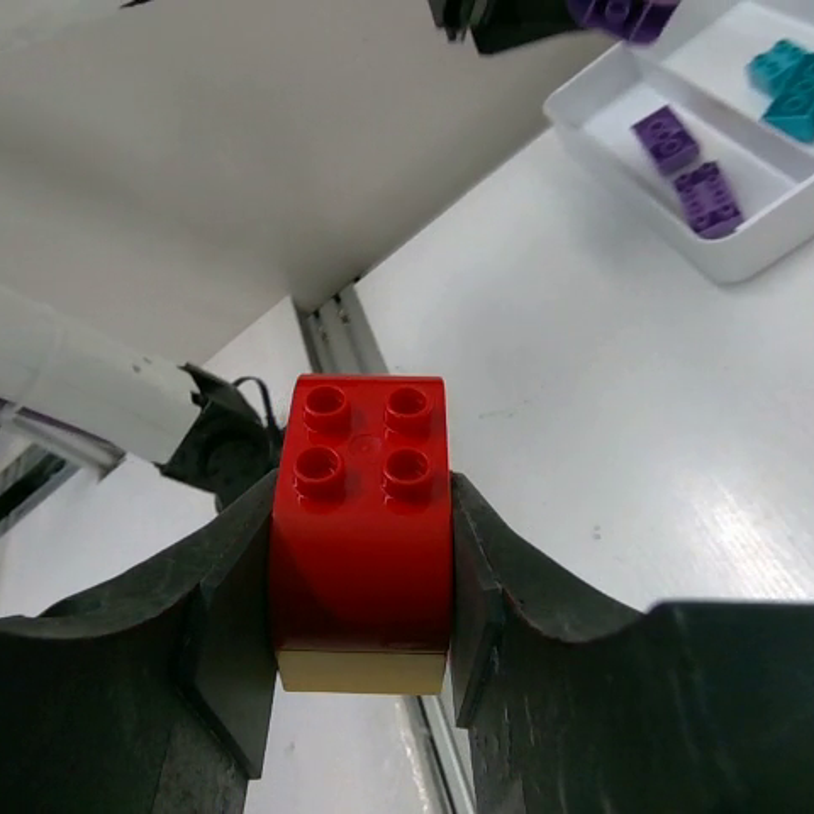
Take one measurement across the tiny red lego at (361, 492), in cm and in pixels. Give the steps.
Real size ≈ 6.2 cm
Edges: (361, 377), (361, 691)
Size in pixels = 691 - 377 = 314 px
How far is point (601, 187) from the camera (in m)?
0.550
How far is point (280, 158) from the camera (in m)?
0.649
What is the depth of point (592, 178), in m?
0.561
